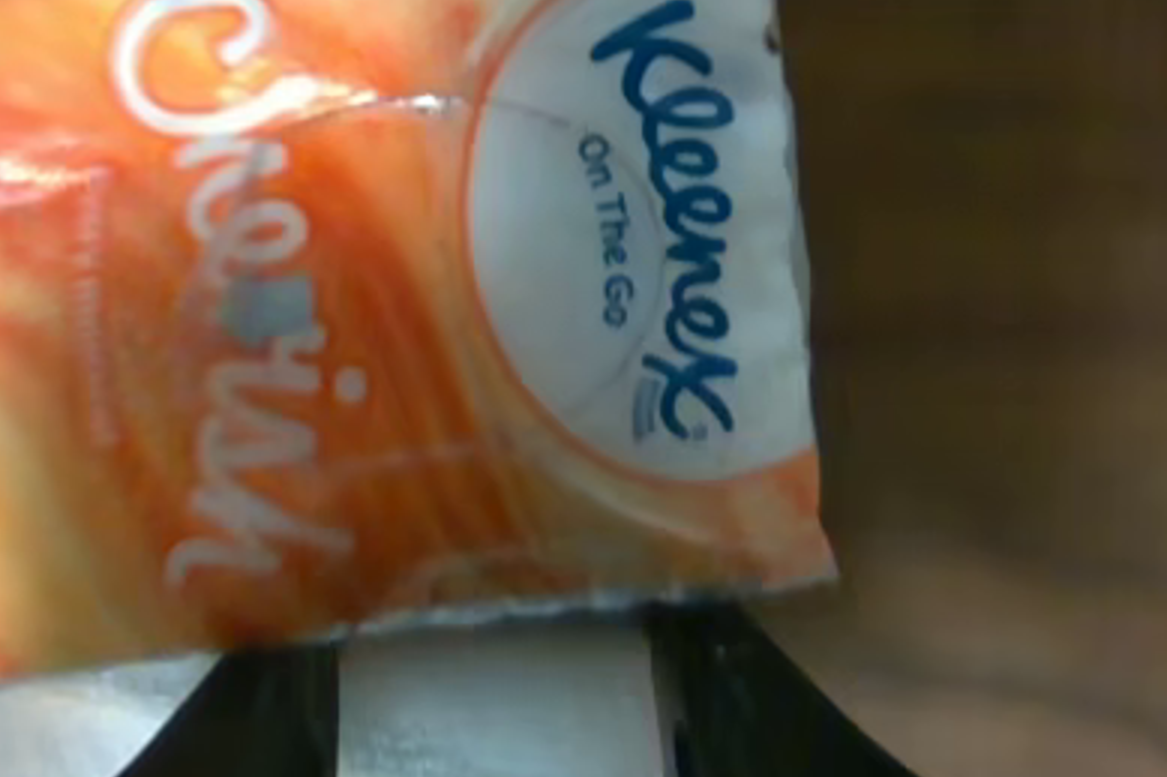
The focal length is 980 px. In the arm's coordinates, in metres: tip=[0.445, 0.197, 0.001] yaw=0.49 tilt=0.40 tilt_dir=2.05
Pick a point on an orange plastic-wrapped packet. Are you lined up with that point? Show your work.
Orange plastic-wrapped packet: pixel (298, 226)
Where the gripper would land: (463, 631)
Gap right in the image: about -0.012 m
Gap up in the image: about 0.041 m
Image right, in the arm's axes = (cos(yaw), sin(yaw)) = (cos(0.49), sin(0.49)) = (0.882, 0.471)
Image up, in the arm's axes = (-sin(yaw), cos(yaw)) = (-0.471, 0.882)
Move = gap right * image right + gap up * image up = -0.012 * (0.882, 0.471) + 0.041 * (-0.471, 0.882) = (-0.030, 0.031) m
Goal = tip + move = (0.445, 0.197) + (-0.030, 0.031) = (0.415, 0.228) m
Length of the move = sqrt((-0.030)^2 + 0.031^2) = 0.043 m
Lined up (within 0.02 m)? 0.043 >= 0.02, so no
